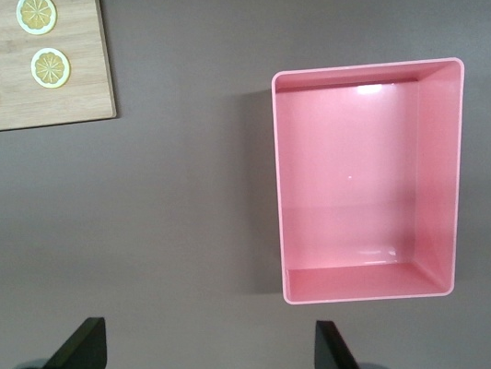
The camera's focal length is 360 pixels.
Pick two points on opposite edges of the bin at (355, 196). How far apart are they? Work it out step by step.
Real span ~ 25.4 cm
Edge pixels: (277, 186), (459, 176)
Span in the image = sqrt((459 - 277)**2 + (186 - 176)**2) = 182 px
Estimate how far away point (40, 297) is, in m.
0.632
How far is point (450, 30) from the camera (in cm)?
52.5
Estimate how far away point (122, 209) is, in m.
0.597
